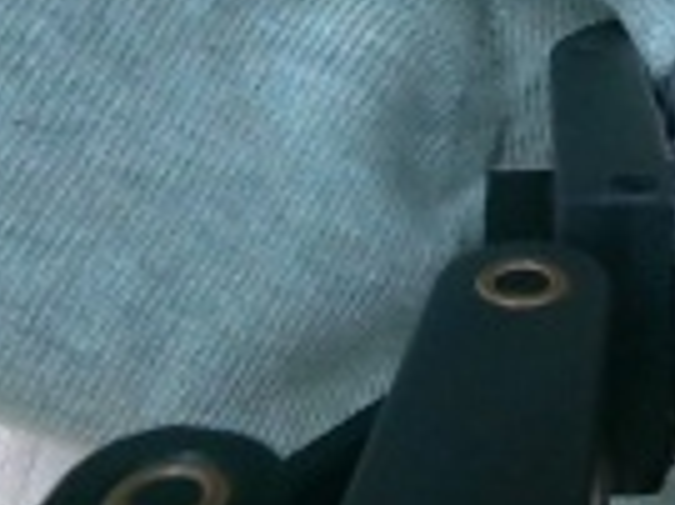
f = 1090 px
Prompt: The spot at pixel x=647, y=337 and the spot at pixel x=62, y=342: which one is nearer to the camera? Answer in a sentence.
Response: It looks like the spot at pixel x=647, y=337 is nearer.

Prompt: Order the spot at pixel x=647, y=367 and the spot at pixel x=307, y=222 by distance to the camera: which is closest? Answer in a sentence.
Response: That would be the spot at pixel x=647, y=367.

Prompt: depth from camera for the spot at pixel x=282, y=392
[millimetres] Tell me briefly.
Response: 102 mm.

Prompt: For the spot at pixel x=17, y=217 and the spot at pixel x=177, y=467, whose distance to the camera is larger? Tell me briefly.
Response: The spot at pixel x=17, y=217.

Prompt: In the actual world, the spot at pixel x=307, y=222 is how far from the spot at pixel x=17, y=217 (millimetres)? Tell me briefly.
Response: ~23 mm

